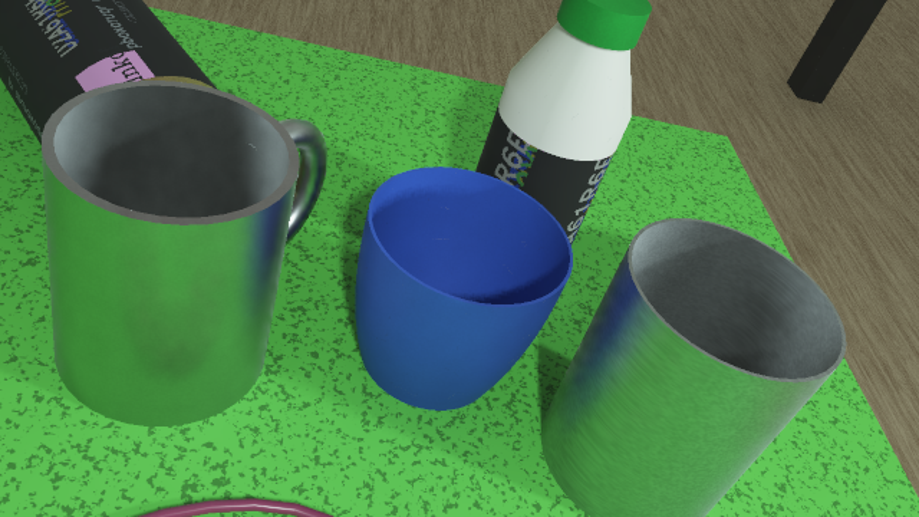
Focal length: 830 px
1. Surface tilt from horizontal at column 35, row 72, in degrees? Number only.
63
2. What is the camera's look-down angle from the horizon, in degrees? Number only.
39
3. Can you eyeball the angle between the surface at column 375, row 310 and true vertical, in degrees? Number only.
6
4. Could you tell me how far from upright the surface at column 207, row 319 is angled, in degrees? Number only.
0
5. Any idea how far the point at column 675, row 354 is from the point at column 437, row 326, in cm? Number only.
7.2
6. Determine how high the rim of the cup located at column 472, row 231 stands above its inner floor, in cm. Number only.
6.0
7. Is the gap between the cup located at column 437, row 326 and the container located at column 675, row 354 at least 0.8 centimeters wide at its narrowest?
yes
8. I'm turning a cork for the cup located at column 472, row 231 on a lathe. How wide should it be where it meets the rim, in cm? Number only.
6.9
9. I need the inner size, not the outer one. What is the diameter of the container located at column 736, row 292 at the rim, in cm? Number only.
6.8
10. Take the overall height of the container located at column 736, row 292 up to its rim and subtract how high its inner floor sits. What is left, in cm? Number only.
8.3
